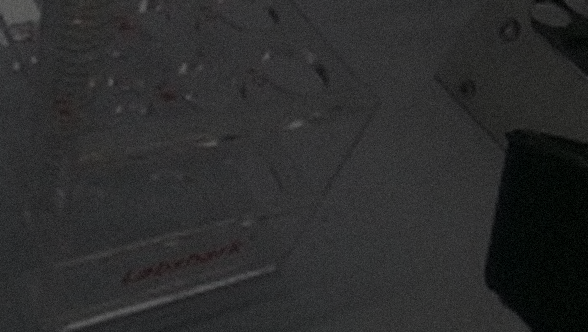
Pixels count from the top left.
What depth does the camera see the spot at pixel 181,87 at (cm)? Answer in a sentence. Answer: Its depth is about 15.9 centimetres.
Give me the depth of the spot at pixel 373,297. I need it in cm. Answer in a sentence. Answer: That's 23.0 centimetres.
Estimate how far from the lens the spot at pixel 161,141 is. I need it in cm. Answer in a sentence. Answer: Its depth is about 14.7 centimetres.
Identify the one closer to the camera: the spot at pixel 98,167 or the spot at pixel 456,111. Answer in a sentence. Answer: The spot at pixel 98,167 is the nearer one.
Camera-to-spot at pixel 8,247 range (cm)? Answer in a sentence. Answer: Its depth is about 19.5 centimetres.
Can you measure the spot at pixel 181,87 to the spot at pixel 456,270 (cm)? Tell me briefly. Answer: Looks like 12.9 centimetres.
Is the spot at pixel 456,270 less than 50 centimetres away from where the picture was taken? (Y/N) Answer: Y
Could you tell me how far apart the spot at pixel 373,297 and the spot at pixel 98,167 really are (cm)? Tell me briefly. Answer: Roughly 11.7 centimetres in a straight line.
